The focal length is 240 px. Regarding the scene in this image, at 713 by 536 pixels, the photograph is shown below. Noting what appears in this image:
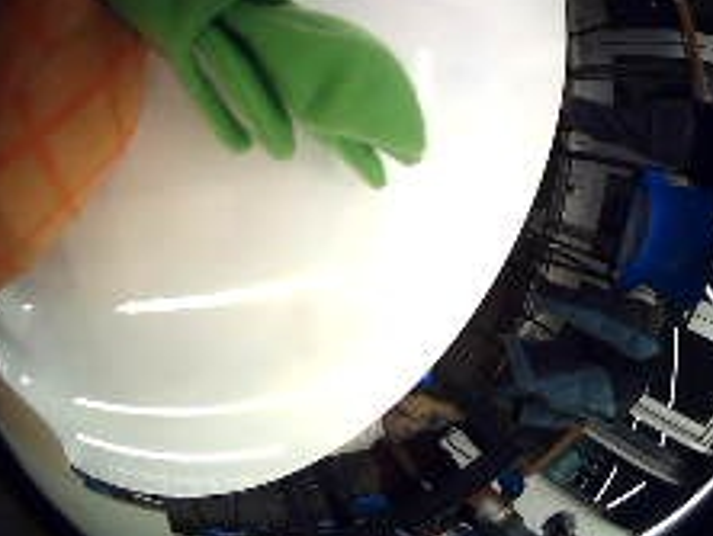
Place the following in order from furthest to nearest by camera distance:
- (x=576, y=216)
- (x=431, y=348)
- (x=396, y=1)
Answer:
(x=576, y=216)
(x=431, y=348)
(x=396, y=1)

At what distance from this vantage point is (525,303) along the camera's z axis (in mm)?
1657

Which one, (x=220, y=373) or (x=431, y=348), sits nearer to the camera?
(x=220, y=373)

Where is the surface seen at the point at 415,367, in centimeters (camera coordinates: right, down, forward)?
(3.6, 6.4, 14.7)

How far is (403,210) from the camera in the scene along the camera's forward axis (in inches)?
3.64

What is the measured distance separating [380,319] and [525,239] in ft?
5.70

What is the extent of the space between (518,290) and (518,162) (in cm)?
194.0

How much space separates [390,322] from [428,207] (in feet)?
0.19

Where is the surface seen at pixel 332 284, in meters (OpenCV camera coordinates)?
(-0.009, 0.006, 0.095)

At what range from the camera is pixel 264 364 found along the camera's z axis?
10.1 cm

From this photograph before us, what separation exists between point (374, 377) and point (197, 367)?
8.9 centimetres

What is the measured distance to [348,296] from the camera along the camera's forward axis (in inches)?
3.98

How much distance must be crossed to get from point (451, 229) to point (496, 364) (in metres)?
2.50

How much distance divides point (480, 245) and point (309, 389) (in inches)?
4.60

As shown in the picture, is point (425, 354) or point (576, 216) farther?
point (576, 216)

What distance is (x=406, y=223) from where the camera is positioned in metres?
0.10

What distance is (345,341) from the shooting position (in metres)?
0.11

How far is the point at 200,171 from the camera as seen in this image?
0.06 meters

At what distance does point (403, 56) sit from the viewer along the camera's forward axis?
63 millimetres

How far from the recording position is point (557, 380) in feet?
2.33

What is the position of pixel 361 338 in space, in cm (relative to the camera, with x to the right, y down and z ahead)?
(0.2, 3.4, 11.5)

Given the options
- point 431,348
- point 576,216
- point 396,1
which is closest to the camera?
point 396,1

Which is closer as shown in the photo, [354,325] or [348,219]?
[348,219]
